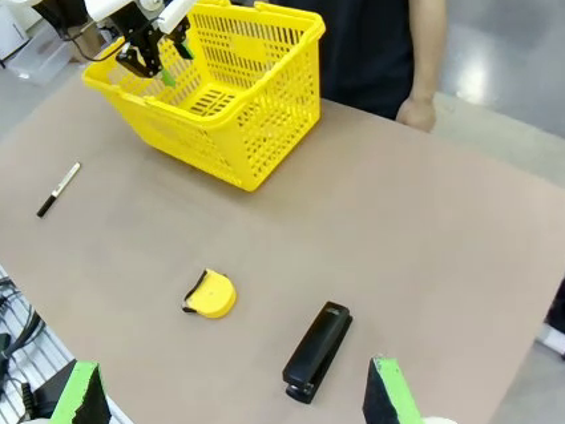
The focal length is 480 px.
To slide the black stapler near <303, 374> toward the pen near <67, 178>, which way should I push it, left or right, from the camera's view?
Answer:
left
If a vertical line swept across the image from right to left, which would it hit last: the black stapler near <303, 374> or the pen near <67, 178>?
Answer:
the pen
Scrolling through this picture from its lower end, which of the black stapler near <303, 374> or the pen near <67, 178> do you come across first?
Answer:
the black stapler
